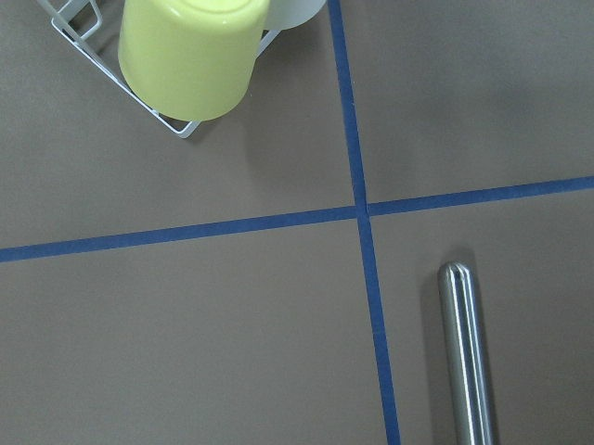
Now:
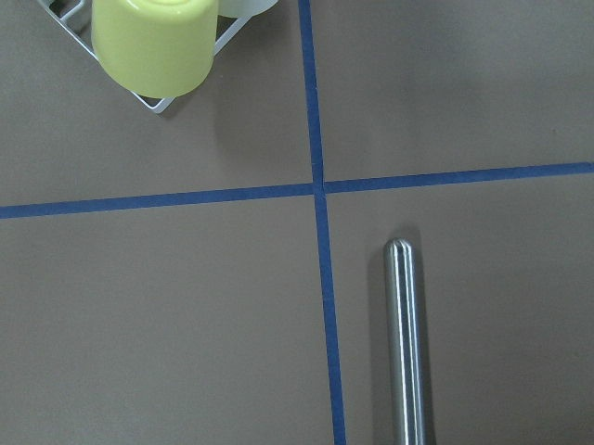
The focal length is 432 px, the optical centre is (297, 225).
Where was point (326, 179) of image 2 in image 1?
[369, 201]
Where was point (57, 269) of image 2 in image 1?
[78, 313]
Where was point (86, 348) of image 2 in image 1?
[113, 400]
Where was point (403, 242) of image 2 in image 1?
[459, 266]
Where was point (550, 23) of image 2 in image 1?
out of view
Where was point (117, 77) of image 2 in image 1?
[148, 99]
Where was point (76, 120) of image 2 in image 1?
[95, 149]
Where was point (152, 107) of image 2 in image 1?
[179, 131]
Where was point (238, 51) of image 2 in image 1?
[267, 68]
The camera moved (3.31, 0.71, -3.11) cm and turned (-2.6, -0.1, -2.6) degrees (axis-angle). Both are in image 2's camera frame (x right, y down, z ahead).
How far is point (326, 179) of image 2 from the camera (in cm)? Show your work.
In image 1: (369, 201)
Lens distortion: small
With the camera's turn undone = (369, 201) rotated by (2.6, 0.1, 2.6) degrees = (371, 185)
Disparity in x = 371 - 326 = 45 px
Pixels from centre = 371 - 297 = 74 px
Depth = (focal length * move right - pixels from centre * move ahead) / disparity = (432 * 3.31 - 74 * (-3.11)) / 45 = (1429.92 - (-230.14)) / 45 = 1660.06 / 45 = 36.9 cm
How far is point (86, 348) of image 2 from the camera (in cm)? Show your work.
In image 1: (113, 400)
Lens distortion: small
With the camera's turn undone = (113, 400) rotated by (2.6, 0.1, 2.6) degrees = (110, 369)
Disparity in x = 110 - 86 = 24 px
Pixels from centre = 110 - 297 = -187 px
Depth = (focal length * move right - pixels from centre * move ahead) / disparity = (432 * 3.31 - (-187) * (-3.11)) / 24 = (1429.92 - 581.57) / 24 = 848.35 / 24 = 35.3 cm
